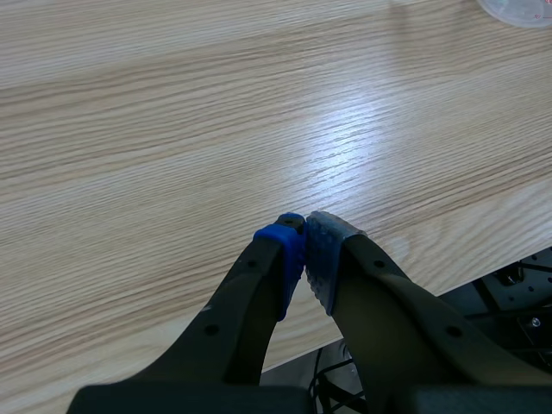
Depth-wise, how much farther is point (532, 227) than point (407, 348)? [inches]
4.7 inches
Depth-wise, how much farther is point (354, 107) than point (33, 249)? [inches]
2.0 inches
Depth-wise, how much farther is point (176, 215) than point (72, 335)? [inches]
1.1 inches
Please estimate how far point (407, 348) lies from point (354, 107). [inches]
6.9 inches
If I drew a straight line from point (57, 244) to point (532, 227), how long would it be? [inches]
9.9 inches
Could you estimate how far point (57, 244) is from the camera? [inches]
6.5 inches
